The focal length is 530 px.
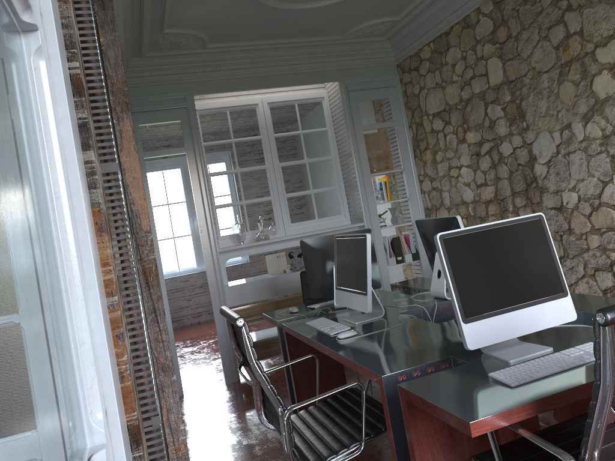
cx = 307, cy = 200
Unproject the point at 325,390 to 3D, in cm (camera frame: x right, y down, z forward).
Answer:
(11, 118, 330)

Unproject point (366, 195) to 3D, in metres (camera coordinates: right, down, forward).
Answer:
(0.59, -0.05, 5.39)

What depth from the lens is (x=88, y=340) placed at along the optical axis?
0.51m

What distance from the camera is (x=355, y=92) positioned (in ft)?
17.8

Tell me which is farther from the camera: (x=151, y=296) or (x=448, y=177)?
(x=448, y=177)

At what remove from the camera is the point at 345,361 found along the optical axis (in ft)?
7.54

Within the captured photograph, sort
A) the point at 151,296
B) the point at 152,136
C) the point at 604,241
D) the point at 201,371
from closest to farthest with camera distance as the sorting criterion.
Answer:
1. the point at 151,296
2. the point at 604,241
3. the point at 152,136
4. the point at 201,371

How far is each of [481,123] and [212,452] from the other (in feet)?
10.6

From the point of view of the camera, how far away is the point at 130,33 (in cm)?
405

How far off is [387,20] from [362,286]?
9.46 ft

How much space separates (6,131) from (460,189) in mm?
4815

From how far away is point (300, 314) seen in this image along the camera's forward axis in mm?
3474

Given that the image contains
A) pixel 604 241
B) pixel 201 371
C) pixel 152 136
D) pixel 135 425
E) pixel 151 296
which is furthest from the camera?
pixel 201 371

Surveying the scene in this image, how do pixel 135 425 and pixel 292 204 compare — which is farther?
pixel 292 204

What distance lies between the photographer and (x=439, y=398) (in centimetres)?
164

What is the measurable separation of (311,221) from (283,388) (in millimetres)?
1783

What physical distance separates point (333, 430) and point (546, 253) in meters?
1.13

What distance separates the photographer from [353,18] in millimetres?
4663

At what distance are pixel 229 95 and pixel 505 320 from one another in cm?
412

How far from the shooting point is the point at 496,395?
5.20 feet

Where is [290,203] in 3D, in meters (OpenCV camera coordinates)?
(-0.18, 0.02, 5.51)

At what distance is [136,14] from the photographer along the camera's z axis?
381 cm

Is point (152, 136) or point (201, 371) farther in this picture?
point (201, 371)
